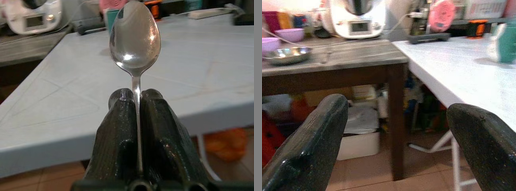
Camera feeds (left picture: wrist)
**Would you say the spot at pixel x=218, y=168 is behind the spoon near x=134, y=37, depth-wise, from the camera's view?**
Yes.

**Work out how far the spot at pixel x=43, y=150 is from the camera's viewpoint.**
About 17.6 cm.

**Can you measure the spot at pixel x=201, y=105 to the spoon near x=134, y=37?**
About 13.1 cm.

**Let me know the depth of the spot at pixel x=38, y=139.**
About 17.7 cm.

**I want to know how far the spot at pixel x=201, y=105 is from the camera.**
About 19.9 cm.

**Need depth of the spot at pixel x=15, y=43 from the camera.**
About 74.9 cm.

